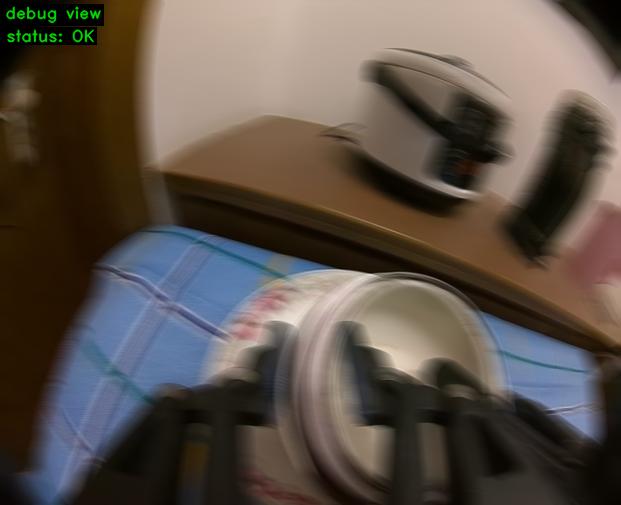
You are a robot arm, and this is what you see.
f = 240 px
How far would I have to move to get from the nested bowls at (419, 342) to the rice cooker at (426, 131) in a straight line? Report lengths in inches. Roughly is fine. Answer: 9 inches
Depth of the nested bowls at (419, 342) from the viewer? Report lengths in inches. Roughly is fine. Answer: 5 inches
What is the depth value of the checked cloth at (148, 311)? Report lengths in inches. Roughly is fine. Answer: 6 inches
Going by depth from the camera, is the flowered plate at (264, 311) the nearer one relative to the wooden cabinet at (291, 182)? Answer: Yes
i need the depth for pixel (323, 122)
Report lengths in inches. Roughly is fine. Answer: 21 inches
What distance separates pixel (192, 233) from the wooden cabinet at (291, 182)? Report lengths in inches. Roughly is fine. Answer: 5 inches
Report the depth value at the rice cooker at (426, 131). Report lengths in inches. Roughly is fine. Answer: 8 inches
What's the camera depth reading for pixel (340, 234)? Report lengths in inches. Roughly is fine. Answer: 10 inches
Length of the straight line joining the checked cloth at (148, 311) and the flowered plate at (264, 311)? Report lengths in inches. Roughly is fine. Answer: 4 inches
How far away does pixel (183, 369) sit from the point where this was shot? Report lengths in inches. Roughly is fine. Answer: 6 inches
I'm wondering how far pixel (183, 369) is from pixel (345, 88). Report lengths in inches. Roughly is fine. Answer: 24 inches
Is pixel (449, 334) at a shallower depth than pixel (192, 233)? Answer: Yes
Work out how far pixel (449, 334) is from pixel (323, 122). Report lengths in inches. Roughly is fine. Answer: 23 inches
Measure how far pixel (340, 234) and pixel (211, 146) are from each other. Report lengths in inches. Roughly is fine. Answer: 10 inches
